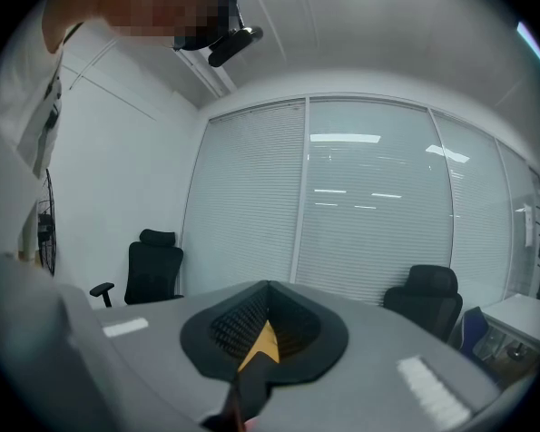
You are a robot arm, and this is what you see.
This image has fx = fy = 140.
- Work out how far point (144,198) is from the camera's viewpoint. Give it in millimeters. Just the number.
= 1016
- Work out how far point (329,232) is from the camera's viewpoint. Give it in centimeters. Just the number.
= 80.6
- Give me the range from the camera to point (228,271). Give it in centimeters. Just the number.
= 100.7
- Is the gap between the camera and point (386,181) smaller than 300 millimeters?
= No.
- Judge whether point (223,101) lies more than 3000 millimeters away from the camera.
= No.
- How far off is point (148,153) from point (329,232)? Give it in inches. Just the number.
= 67.9
